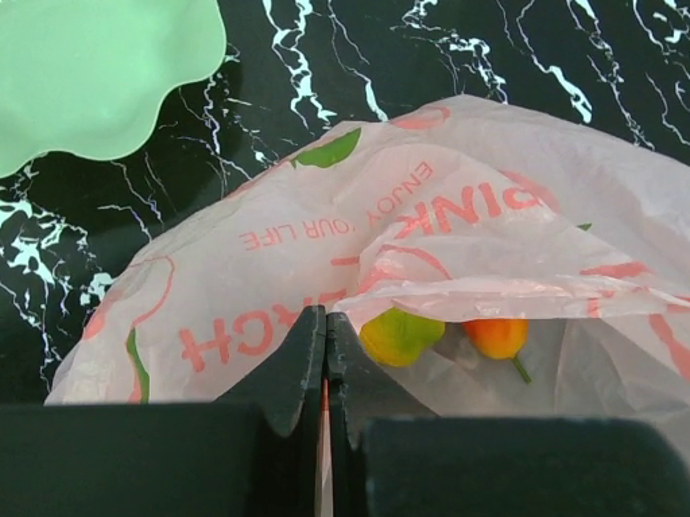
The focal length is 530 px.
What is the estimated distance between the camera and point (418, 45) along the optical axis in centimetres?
39.9

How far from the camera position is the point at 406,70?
39.3cm

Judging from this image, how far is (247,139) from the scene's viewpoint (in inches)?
14.44

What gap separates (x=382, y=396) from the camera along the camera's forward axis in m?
0.09

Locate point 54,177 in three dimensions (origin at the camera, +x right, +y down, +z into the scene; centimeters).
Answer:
(-19.5, -5.5, 34.7)

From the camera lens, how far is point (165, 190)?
35.2 centimetres

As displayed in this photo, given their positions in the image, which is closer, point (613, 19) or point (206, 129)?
point (206, 129)

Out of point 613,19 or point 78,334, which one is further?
point 613,19

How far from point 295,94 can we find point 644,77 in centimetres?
27.4

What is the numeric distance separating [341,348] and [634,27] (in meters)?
0.44

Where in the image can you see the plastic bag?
(441, 221)

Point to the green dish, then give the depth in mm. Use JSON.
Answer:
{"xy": [50, 53], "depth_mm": 361}

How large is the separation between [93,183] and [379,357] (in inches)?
8.74

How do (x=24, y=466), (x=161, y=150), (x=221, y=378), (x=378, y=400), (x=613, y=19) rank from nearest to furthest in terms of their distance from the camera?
(x=24, y=466) → (x=378, y=400) → (x=221, y=378) → (x=161, y=150) → (x=613, y=19)

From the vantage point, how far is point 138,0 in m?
0.37

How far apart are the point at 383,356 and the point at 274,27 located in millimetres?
258

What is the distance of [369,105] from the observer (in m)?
0.38

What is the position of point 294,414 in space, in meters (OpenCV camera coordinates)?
(-0.008, 0.023, 0.078)

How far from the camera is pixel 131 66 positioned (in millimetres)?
366
